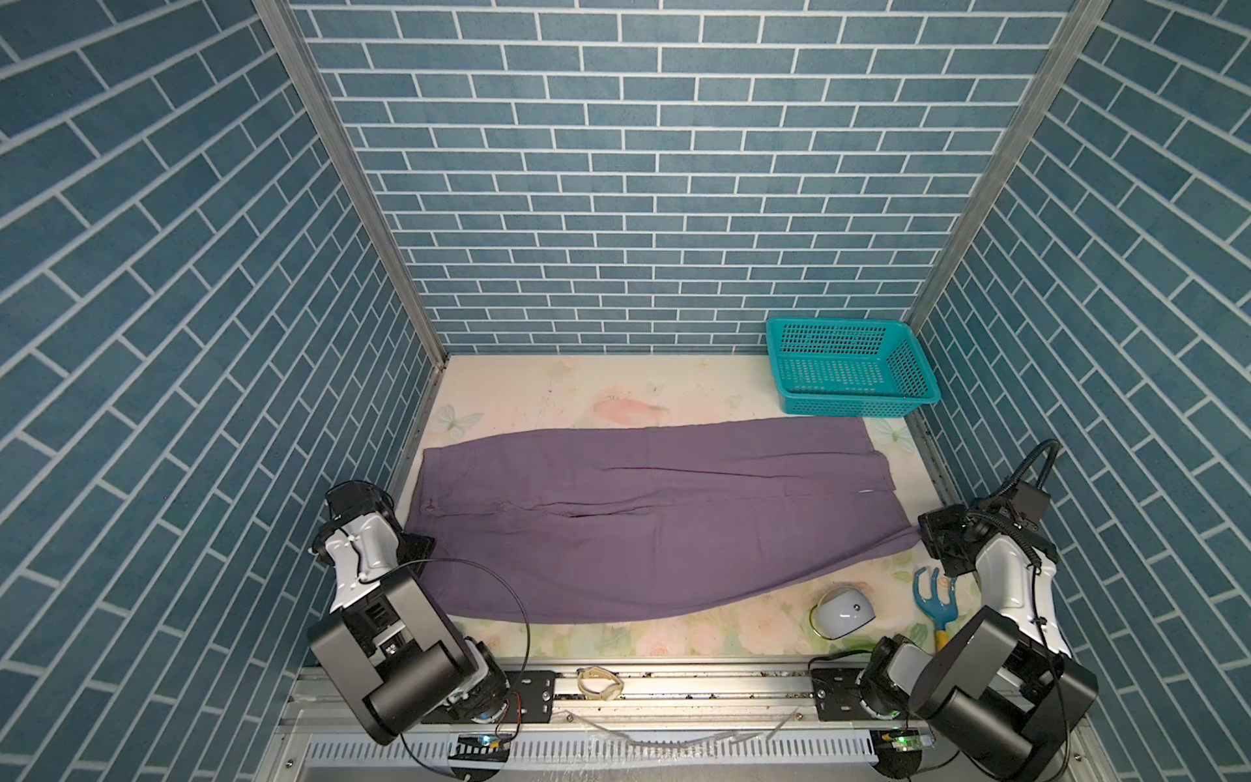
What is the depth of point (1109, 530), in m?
0.691
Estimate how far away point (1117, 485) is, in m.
0.678
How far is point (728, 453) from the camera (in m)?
1.053
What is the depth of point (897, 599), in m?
0.854
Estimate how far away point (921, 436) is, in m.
1.138
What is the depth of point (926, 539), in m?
0.778
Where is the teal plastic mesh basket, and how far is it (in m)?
(818, 367), 1.217 m
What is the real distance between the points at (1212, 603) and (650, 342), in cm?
103.3
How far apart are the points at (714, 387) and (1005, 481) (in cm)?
62.1
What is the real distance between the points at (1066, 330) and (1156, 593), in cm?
39.0
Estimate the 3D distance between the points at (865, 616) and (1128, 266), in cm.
62.8
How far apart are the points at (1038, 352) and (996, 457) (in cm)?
21.3
